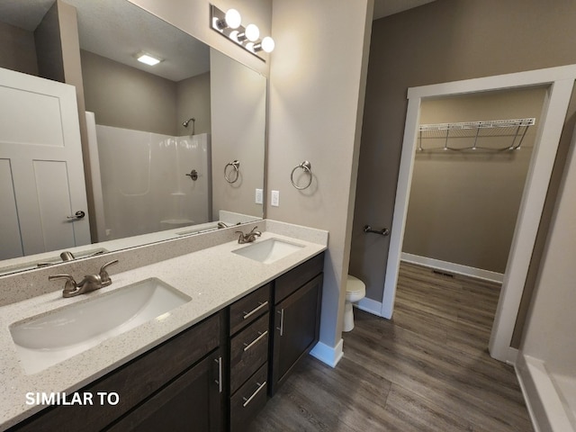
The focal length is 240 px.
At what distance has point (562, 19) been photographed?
4.91 ft

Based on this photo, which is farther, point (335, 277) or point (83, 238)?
point (335, 277)

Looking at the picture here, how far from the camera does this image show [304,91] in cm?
163

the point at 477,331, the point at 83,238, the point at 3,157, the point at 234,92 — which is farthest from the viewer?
the point at 477,331

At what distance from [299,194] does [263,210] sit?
354mm

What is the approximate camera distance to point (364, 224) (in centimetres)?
240

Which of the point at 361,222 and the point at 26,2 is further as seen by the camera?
the point at 361,222

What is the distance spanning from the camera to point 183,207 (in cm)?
142

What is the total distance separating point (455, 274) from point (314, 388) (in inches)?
112

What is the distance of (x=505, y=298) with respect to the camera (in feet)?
5.86

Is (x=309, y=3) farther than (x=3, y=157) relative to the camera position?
Yes

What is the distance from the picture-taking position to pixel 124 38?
1108mm

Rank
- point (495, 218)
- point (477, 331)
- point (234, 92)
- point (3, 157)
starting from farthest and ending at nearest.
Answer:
1. point (495, 218)
2. point (477, 331)
3. point (234, 92)
4. point (3, 157)

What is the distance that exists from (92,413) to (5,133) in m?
0.93

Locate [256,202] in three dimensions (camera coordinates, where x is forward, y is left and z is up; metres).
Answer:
(1.91, 0.25, 0.11)

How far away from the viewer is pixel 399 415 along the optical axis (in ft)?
4.58

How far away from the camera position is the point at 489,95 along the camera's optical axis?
2.99m

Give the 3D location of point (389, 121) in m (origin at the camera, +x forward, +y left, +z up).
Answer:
(2.15, -0.91, 0.85)

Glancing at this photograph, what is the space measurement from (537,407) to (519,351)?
1.56 feet

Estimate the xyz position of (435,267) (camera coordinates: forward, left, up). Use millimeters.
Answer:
(3555, -2178, -766)

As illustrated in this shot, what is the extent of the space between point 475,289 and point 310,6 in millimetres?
3439

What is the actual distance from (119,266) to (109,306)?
0.73 feet

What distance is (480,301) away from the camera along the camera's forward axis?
2.69m
